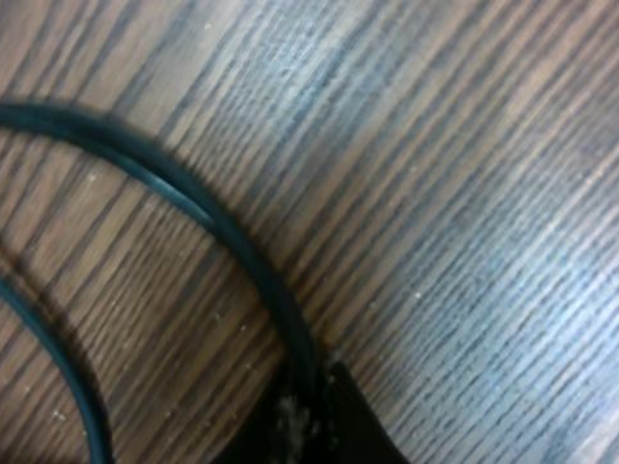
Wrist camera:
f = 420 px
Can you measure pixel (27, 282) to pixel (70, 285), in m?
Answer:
0.010 m.
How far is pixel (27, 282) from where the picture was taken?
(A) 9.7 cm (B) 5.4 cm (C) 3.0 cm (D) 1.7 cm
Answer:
A
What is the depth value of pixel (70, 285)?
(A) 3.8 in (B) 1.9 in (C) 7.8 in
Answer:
A
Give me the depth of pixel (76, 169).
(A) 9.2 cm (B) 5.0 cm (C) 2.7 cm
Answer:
A
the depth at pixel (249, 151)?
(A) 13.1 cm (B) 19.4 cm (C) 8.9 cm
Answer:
C
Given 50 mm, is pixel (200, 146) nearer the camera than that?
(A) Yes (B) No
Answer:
B
